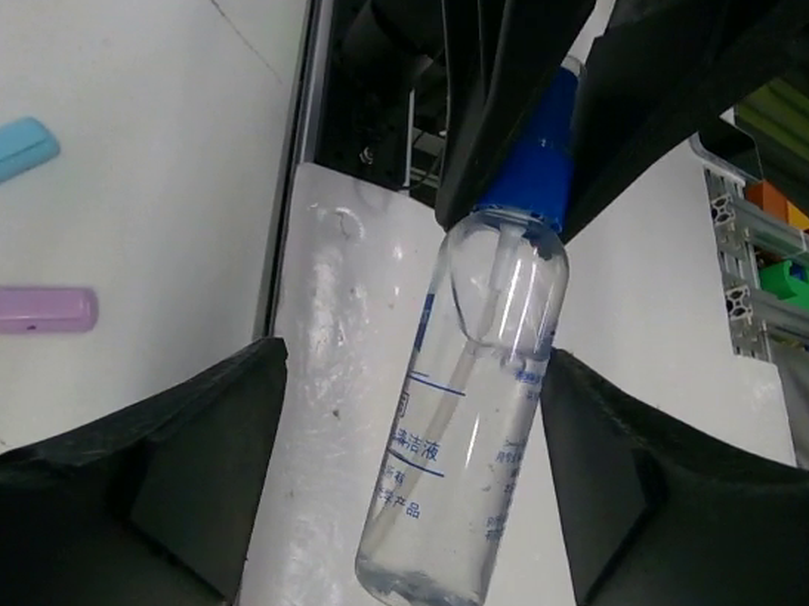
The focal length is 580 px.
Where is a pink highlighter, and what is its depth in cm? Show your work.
Location: (6, 311)
Opposite edges: (28, 288), (28, 333)
Size in the image = 333 − 288 = 45 px
Actual size ≈ 2.2 cm
Distance from the camera = focal length × actual size ÷ size in the image = 580 × 2.2 ÷ 45 = 28.4 cm
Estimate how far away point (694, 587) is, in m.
0.064
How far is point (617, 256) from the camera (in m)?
0.577
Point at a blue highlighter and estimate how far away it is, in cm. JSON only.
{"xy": [15, 147], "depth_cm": 29.9}
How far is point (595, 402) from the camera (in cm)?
10.1
